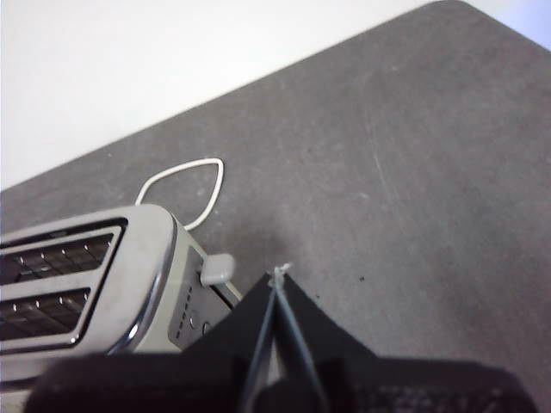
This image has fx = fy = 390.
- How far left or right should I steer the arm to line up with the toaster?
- left: 0.154 metres
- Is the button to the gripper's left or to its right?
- left
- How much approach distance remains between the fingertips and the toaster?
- 0.139 metres
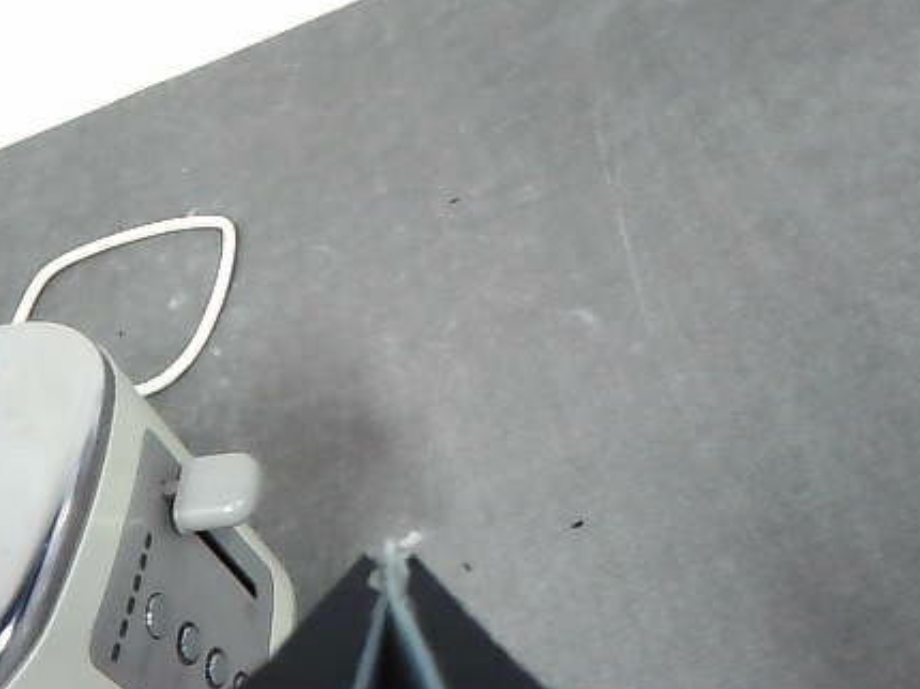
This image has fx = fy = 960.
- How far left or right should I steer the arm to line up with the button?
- left: 0.071 metres
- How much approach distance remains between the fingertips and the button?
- 0.153 metres
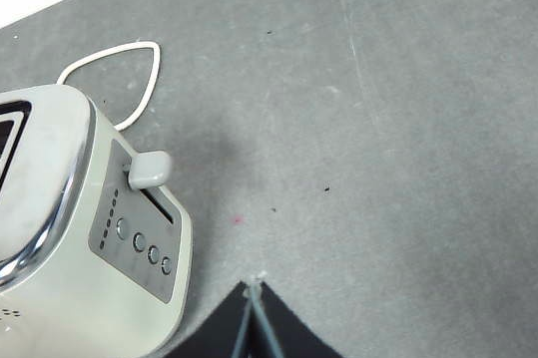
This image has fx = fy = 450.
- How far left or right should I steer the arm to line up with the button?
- left: 0.083 metres
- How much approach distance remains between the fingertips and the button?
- 0.165 metres
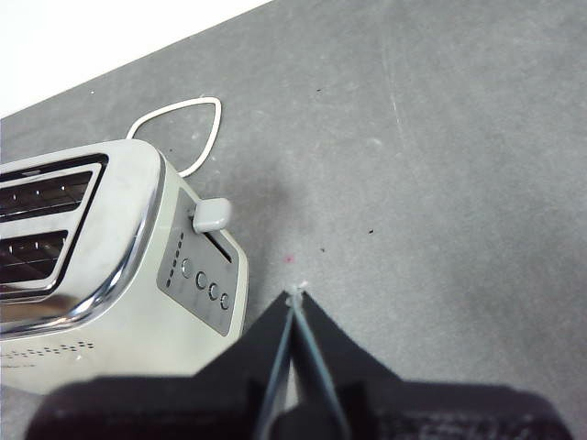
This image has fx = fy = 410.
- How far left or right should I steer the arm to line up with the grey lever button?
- left: 0.068 metres
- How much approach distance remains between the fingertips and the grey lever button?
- 0.179 metres
